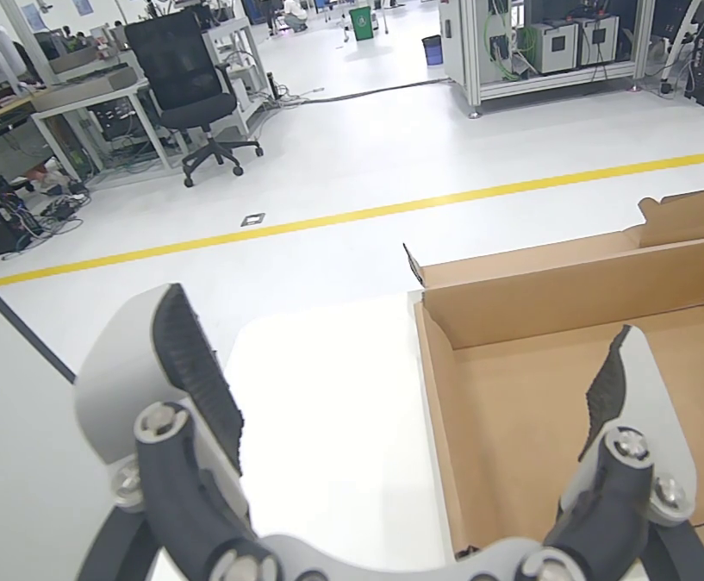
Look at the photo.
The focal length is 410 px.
**Depth to the surface at 126,452, please. Measure in m. Digits only.**
0.09

**I'm wondering how far the surface at 318,130 is from the surface at 126,452. Measure in m. Digits only.**
3.57

**The surface at 668,102 further away than the surface at 108,94?**
No.

**how far away is the surface at 622,531 from the camera in this shot
Measure in m. Digits only.**
0.06

**So which is further, the surface at 399,378 or the surface at 318,130?**
surface at 318,130

